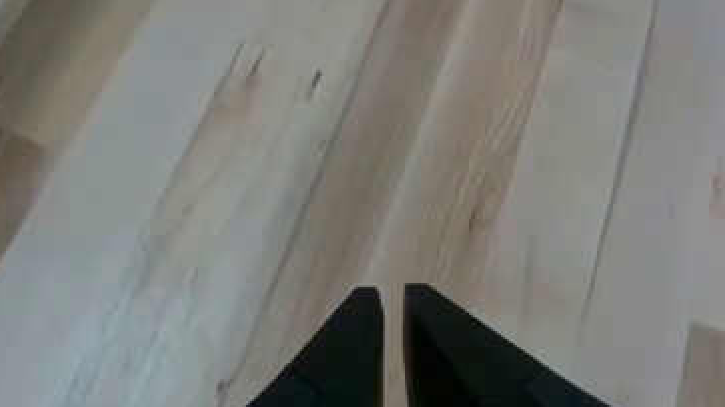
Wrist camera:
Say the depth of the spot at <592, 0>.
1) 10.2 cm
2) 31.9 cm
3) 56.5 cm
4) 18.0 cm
2
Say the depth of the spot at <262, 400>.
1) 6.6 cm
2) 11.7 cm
1
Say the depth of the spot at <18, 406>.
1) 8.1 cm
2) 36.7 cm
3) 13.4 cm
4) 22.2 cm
4
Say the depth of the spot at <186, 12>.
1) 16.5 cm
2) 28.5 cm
2
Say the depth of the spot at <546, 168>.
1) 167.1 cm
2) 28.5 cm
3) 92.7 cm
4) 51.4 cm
2
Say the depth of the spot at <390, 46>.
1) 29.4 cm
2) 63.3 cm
1
